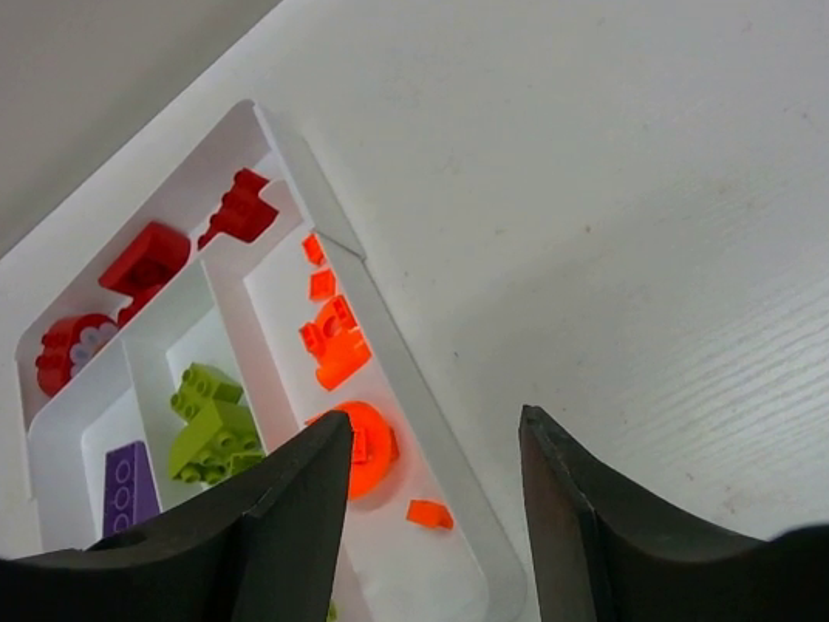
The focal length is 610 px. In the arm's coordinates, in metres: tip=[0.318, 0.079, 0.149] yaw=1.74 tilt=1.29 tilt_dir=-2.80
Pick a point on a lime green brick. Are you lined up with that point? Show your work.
Lime green brick: pixel (203, 384)
Going straight down, the gripper lands at: (603, 484)
Gap right in the picture ≈ -0.222 m
Gap up in the picture ≈ 0.070 m
Picture right, in the arm's axes = (cos(yaw), sin(yaw)) = (cos(1.74), sin(1.74)) = (-0.168, 0.986)
Picture up, in the arm's axes = (-sin(yaw), cos(yaw)) = (-0.986, -0.168)
Move = gap right × picture right + gap up × picture up = -0.222 × (-0.168, 0.986) + 0.070 × (-0.986, -0.168) = (-0.032, -0.231) m
New position = tip + move = (0.318, 0.079) + (-0.032, -0.231) = (0.286, -0.152) m
Length of the move = √((-0.032)² + (-0.231)²) = 0.233 m
Lined up (within 0.02 m)? 0.233 ≥ 0.02, so no
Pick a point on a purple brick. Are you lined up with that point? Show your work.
Purple brick: pixel (129, 494)
Going straight down, the gripper lands at: (603, 484)
Gap right in the picture ≈ -0.280 m
Gap up in the picture ≈ 0.011 m
Picture right, in the arm's axes = (cos(yaw), sin(yaw)) = (cos(1.74), sin(1.74)) = (-0.168, 0.986)
Picture up, in the arm's axes = (-sin(yaw), cos(yaw)) = (-0.986, -0.168)
Move = gap right × picture right + gap up × picture up = -0.280 × (-0.168, 0.986) + 0.011 × (-0.986, -0.168) = (0.036, -0.278) m
New position = tip + move = (0.318, 0.079) + (0.036, -0.278) = (0.354, -0.199) m
Length of the move = √(0.036² + (-0.278)²) = 0.280 m
Lined up (within 0.02 m)? 0.280 ≥ 0.02, so no
